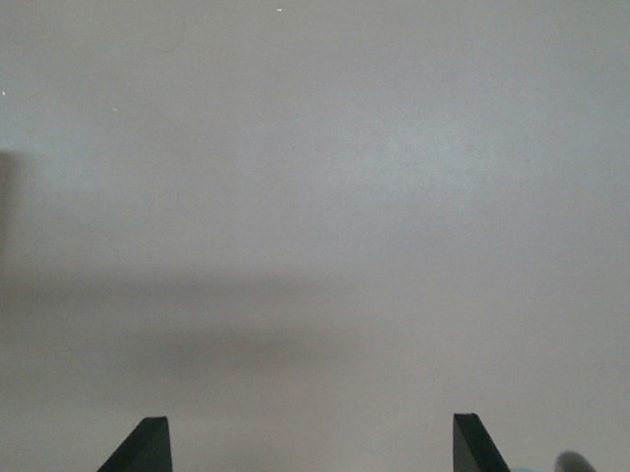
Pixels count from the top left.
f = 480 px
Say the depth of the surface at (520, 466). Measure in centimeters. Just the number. 62
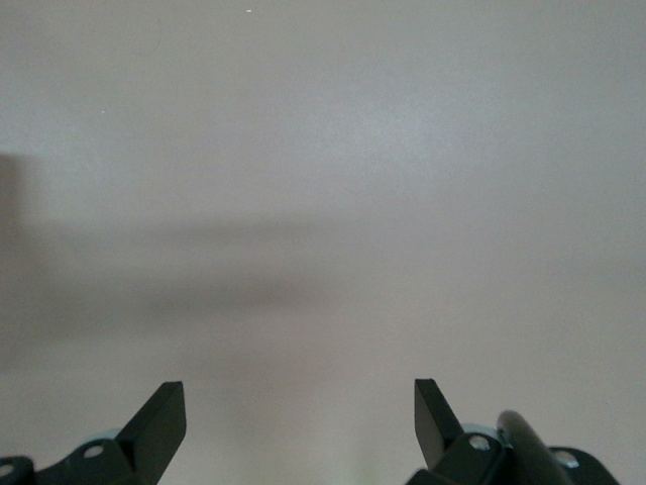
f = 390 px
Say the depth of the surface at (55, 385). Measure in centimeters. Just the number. 60
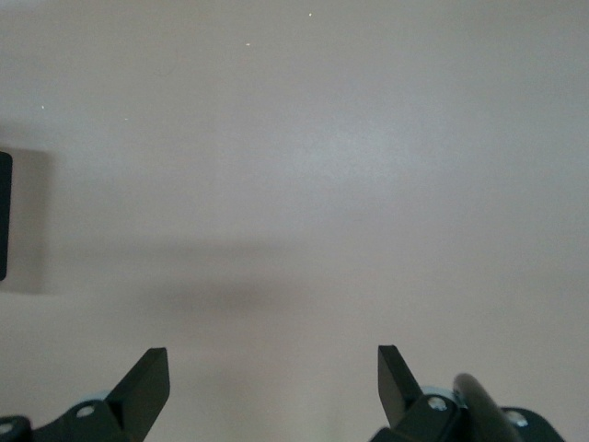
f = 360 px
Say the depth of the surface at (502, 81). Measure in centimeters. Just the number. 59
